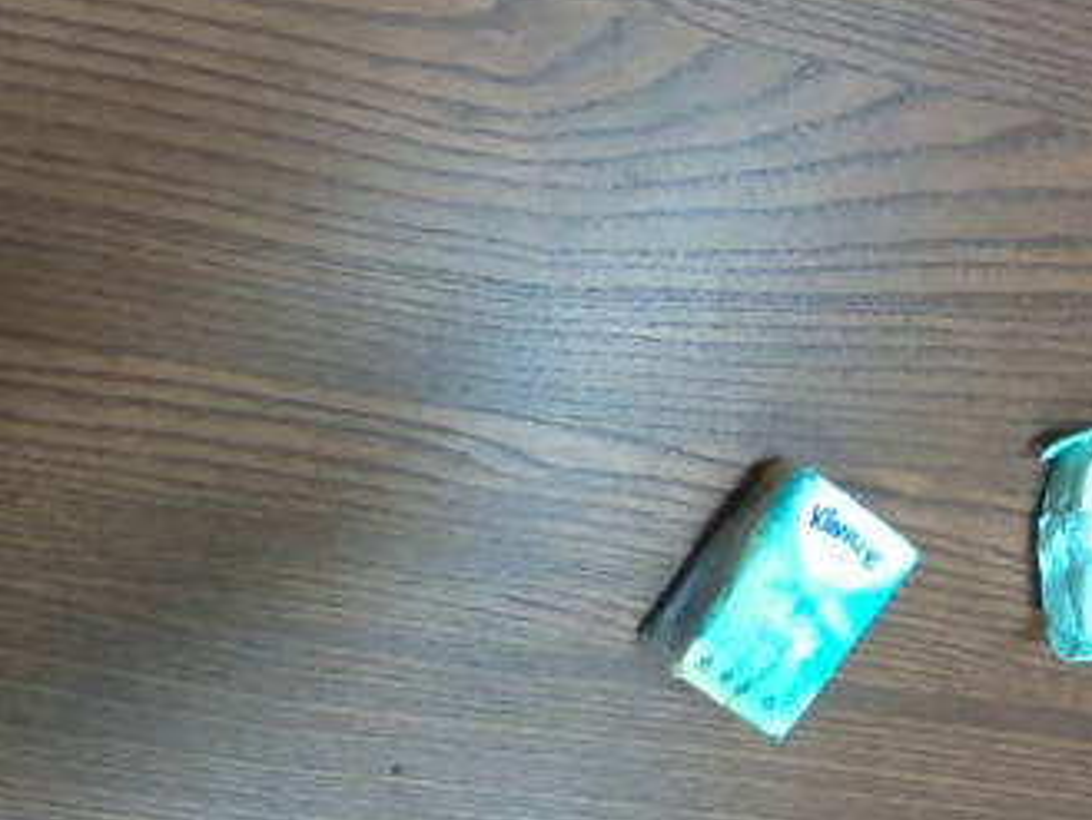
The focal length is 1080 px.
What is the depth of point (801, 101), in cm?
32.7
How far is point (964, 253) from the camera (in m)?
0.344
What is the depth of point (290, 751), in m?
0.340
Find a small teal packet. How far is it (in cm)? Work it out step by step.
Location: (788, 582)
Edge pixels: (704, 693), (854, 499)
Apparent span = √((854 − 704)² + (693 − 499)²) = 245 px
Physical span ≈ 7.4 cm
Depth = focal length × physical span / apparent span = 1080 × 7.4 / 245 = 32.6 cm
